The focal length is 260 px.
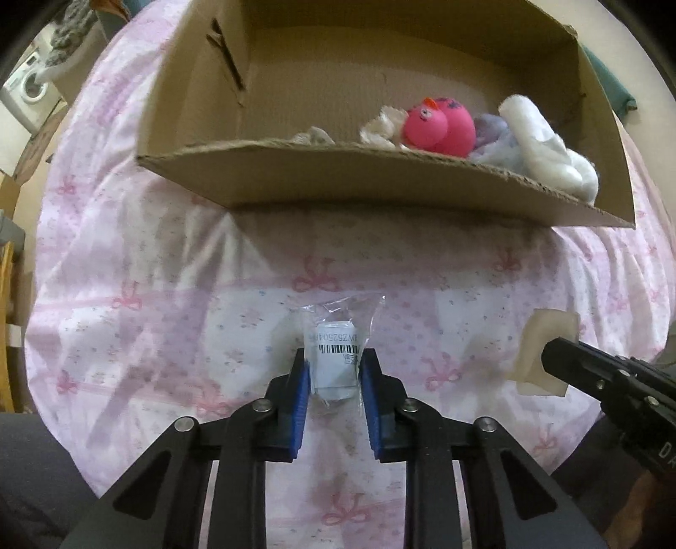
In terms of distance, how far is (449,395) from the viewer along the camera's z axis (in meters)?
0.130

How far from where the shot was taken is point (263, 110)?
0.147 m

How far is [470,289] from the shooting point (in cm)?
14.7

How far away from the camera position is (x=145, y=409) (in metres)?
0.112

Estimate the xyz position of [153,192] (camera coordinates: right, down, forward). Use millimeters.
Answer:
(-117, -61, 130)

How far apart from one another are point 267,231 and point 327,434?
115 millimetres

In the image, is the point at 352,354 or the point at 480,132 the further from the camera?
the point at 480,132

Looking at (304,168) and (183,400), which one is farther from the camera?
(183,400)

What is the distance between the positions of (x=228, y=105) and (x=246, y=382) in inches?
6.43

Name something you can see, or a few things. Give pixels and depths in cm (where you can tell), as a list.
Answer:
- cardboard box (380,178): 9.0 cm
- pink patterned bedsheet (168,295): 12.6 cm
- pink ball toy (439,125): 11.9 cm
- washing machine (30,85)
- clear plastic packet (336,338)

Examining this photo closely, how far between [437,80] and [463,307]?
0.185 m

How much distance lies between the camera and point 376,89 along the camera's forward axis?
5.99 inches

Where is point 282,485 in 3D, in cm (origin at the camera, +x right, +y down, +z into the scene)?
(-2.7, 10.2, 10.4)

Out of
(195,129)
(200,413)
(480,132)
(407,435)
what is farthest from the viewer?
(480,132)

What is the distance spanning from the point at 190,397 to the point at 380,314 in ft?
0.378

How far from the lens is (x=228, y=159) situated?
6.7cm

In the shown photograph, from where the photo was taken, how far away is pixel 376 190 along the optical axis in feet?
0.369

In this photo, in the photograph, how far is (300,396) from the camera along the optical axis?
86 millimetres
